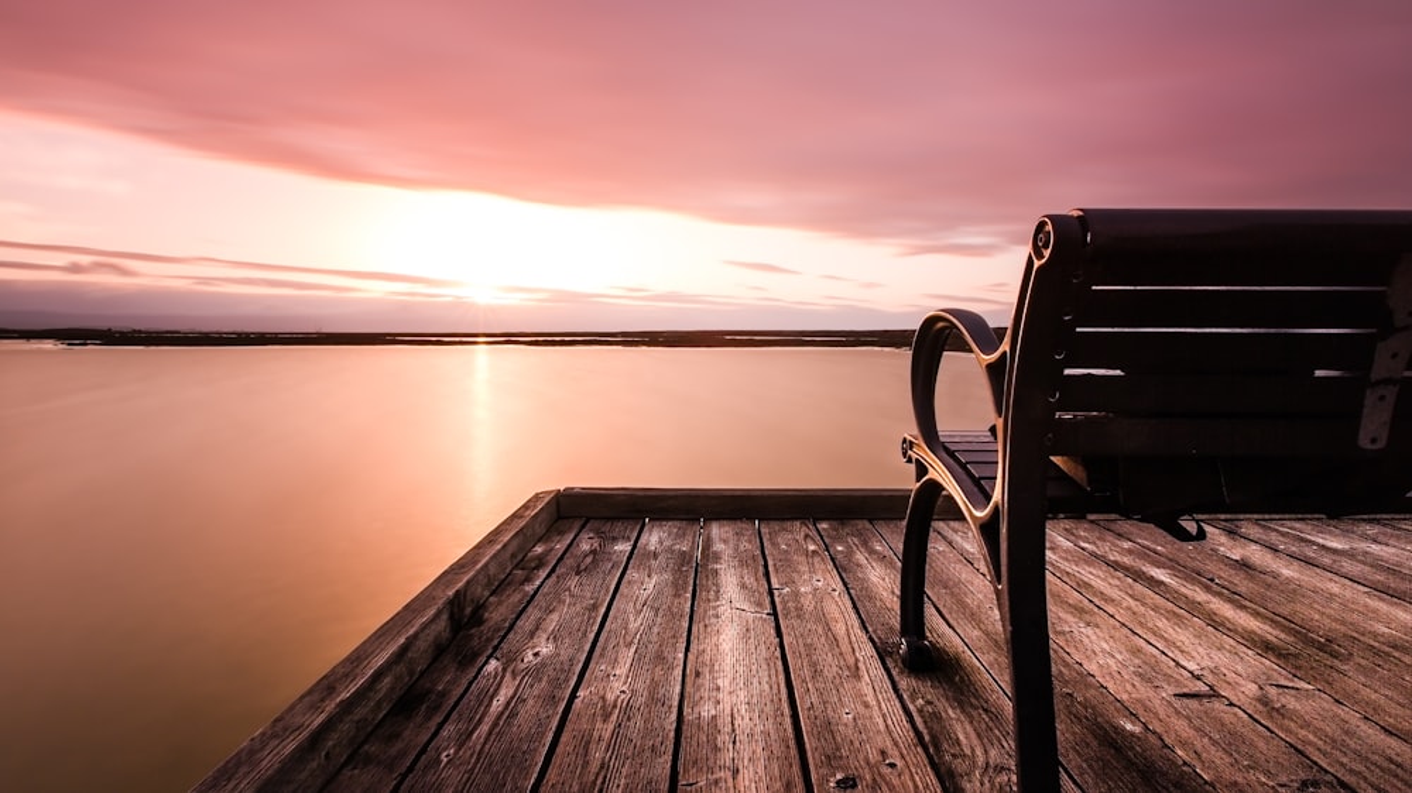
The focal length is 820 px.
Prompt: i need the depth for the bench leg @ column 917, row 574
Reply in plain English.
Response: 178 cm.

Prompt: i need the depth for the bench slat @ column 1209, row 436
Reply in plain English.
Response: 127 cm.

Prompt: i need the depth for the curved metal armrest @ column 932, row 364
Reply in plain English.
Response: 177 cm.

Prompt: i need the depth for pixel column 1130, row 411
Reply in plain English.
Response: 127 cm.

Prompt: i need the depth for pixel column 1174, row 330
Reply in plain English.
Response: 125 cm.

